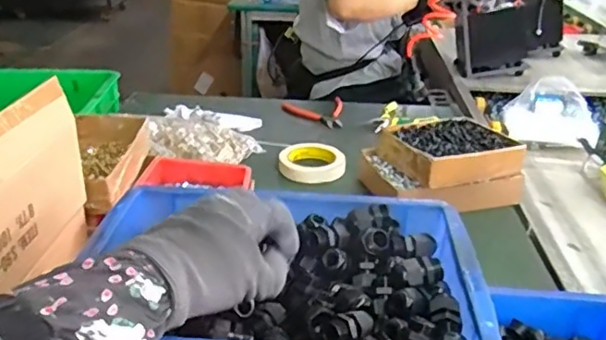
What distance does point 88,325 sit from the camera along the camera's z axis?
0.31 m

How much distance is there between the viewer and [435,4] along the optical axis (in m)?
1.39

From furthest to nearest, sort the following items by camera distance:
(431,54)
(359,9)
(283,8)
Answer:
(283,8), (431,54), (359,9)

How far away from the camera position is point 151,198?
53.7 cm

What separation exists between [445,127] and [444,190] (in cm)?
15.8

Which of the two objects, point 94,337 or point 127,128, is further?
point 127,128

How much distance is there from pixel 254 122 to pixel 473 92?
2.083 feet

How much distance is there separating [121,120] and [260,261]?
499 mm

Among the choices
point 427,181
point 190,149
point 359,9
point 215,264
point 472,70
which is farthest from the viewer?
point 472,70

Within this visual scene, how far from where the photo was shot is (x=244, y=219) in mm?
397

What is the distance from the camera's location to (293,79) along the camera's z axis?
6.435ft

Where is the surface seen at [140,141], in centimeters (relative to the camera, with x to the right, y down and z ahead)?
(-20.3, -3.5, 74.6)

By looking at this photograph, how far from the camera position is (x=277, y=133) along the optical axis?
1.13 m

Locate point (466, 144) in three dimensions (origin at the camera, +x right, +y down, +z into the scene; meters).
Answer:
(0.239, -0.037, 0.872)

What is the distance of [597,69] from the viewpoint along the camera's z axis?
5.762 ft

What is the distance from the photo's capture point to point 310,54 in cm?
177.4

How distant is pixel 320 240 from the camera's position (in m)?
0.49

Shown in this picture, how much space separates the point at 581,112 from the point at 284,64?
0.93 m

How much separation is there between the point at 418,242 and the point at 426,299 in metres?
0.06

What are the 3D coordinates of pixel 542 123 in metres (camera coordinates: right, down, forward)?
(0.565, -0.110, 1.403)

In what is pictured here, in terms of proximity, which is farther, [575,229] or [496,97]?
[496,97]

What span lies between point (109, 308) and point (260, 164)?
69.1 centimetres

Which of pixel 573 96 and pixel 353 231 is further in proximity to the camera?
pixel 573 96
